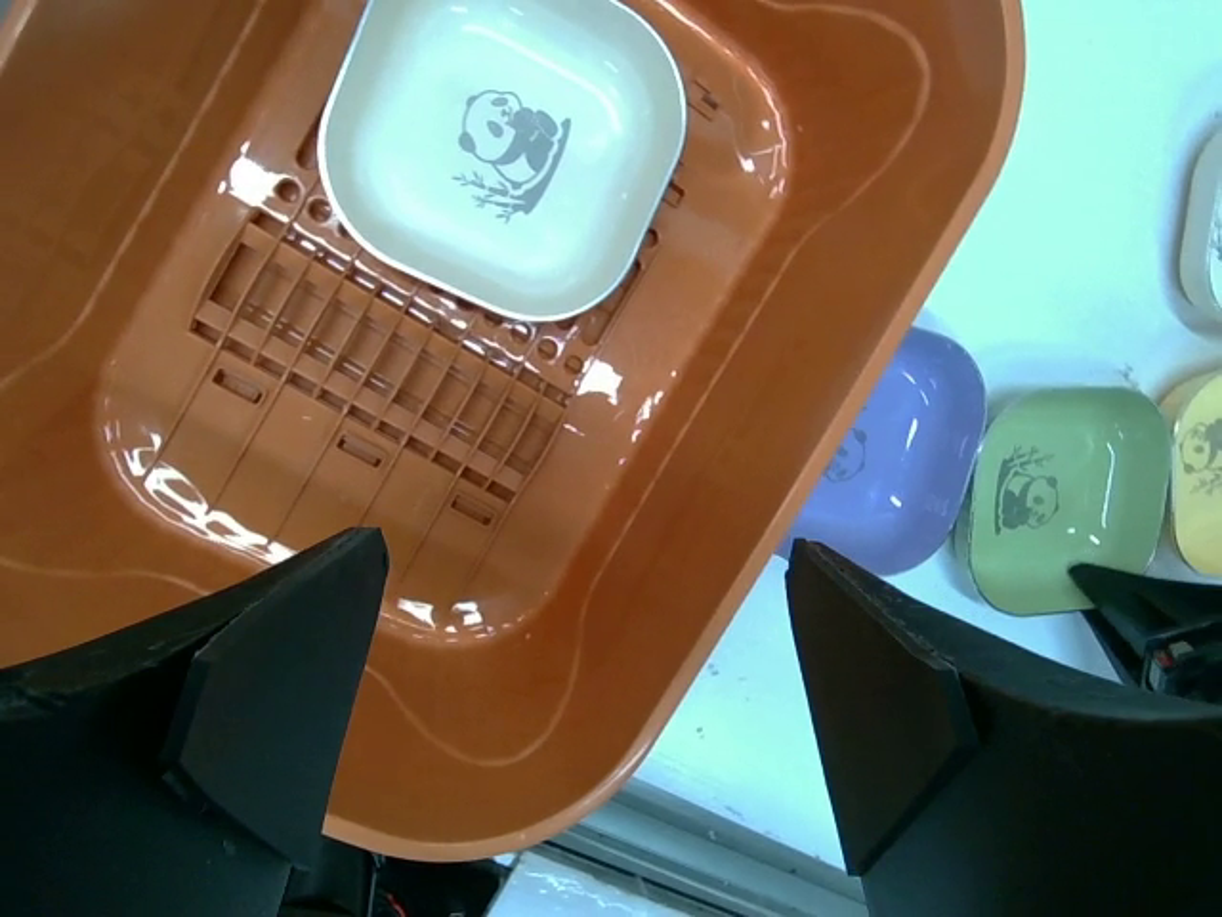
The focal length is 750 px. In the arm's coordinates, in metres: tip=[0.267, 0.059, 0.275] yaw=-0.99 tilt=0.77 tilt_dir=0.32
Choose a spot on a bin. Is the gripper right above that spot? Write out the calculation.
Bin: pixel (802, 287)
Where the gripper would land: (486, 430)
Offset right in the picture ≈ 0.136 m
Offset up in the picture ≈ 0.070 m
Picture right, in the arm's axes = (cos(yaw), sin(yaw)) = (cos(-0.99), sin(-0.99)) = (0.549, -0.836)
Picture up, in the arm's axes = (-sin(yaw), cos(yaw)) = (0.836, 0.549)
Move = offset right × picture right + offset up × picture up = 0.136 × (0.549, -0.836) + 0.070 × (0.836, 0.549) = (0.133, -0.075) m
Goal = tip + move = (0.267, 0.059) + (0.133, -0.075) = (0.400, -0.016) m
Distance to move = √(0.133² + (-0.075)²) = 0.153 m
Lined up (within 0.02 m)? 0.153 ≥ 0.02, so no
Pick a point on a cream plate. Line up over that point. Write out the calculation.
Cream plate: pixel (501, 144)
Where the gripper would land: (486, 430)
Offset right in the picture ≈ 0.007 m
Offset up in the picture ≈ 0.136 m
Picture right, in the arm's axes = (cos(yaw), sin(yaw)) = (cos(-0.99), sin(-0.99)) = (0.549, -0.836)
Picture up, in the arm's axes = (-sin(yaw), cos(yaw)) = (0.836, 0.549)
Move = offset right × picture right + offset up × picture up = 0.007 × (0.549, -0.836) + 0.136 × (0.836, 0.549) = (0.118, 0.069) m
Goal = tip + move = (0.267, 0.059) + (0.118, 0.069) = (0.385, 0.128) m
Distance to move = √(0.118² + 0.069²) = 0.137 m
Already lined up (within 0.02 m)? 0.137 ≥ 0.02, so no
